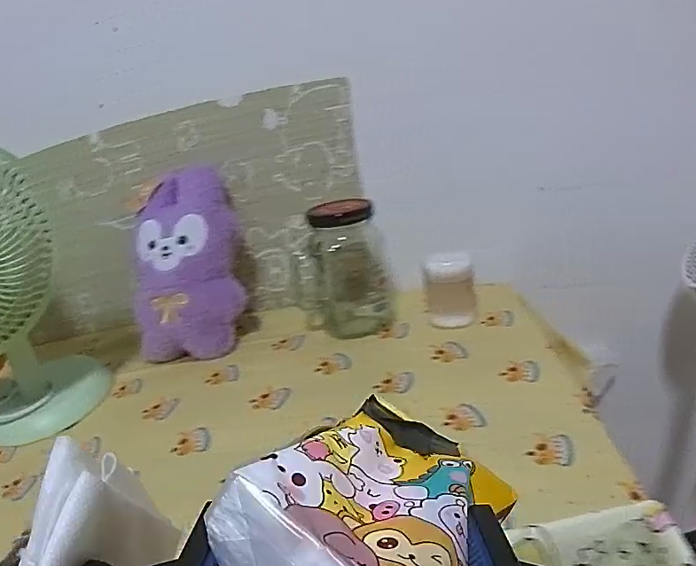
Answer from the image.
In camera coordinates, pixel (x=354, y=365) has a depth of 54 cm.
Looking through the camera, pixel (x=441, y=2) is about 59 cm away.
By my estimate, pixel (x=40, y=522) is 11 cm from the camera.
The camera's distance to pixel (x=369, y=134) comes out to 64 cm.
The depth of pixel (x=657, y=124) is 63 cm.
